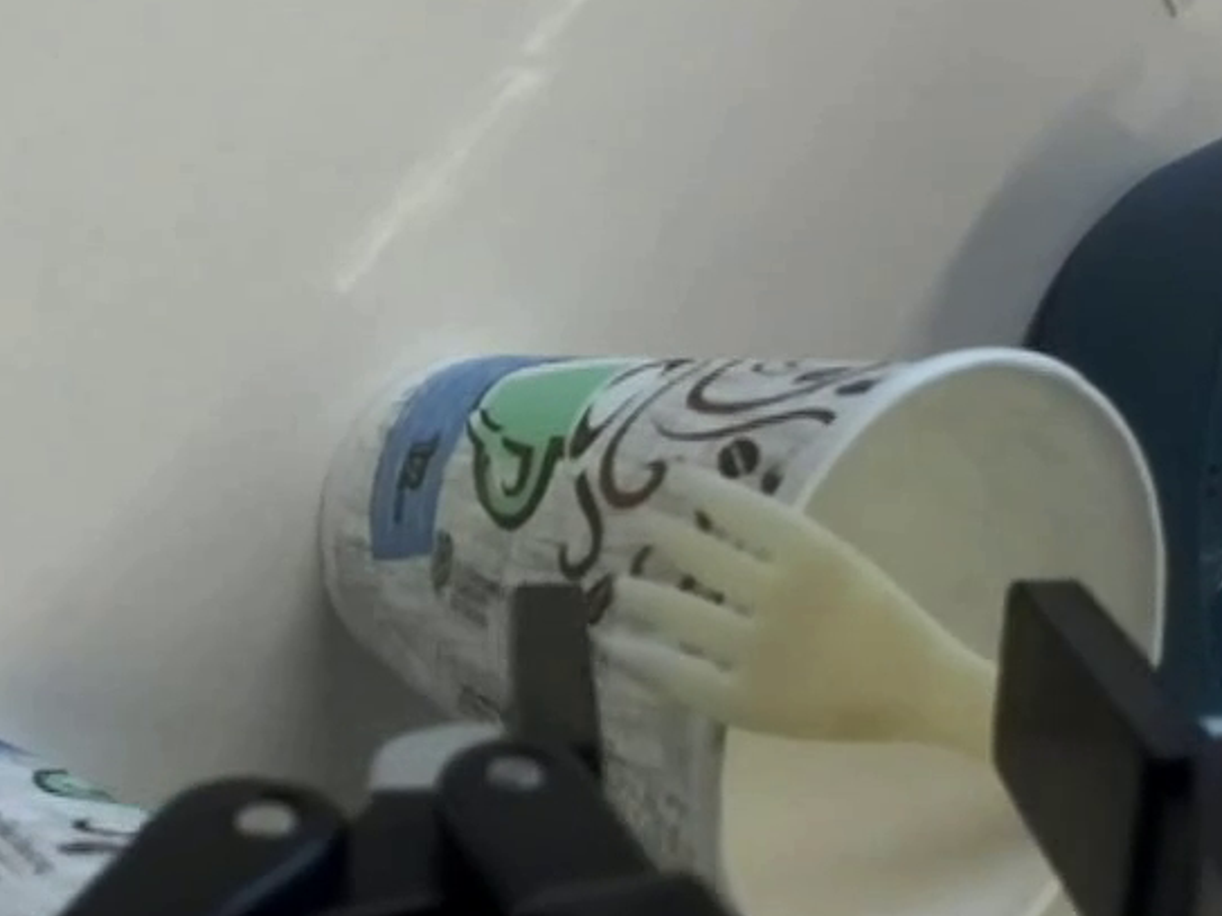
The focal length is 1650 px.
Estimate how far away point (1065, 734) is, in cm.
15.4
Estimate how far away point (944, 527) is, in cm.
21.7
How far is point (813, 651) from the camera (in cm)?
18.4
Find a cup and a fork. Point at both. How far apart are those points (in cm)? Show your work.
Cup: pixel (502, 498), depth: about 22.5 cm
Fork: pixel (851, 656), depth: about 18.4 cm
Offset in the image plane: about 4.3 cm
Depth offset = 22.5 - 18.4 = 4.1 cm
Total distance = sqrt(offset in the image plane^2 + depth offset^2) = sqrt(4.3^2 + 4.1^2) = 5.9 cm
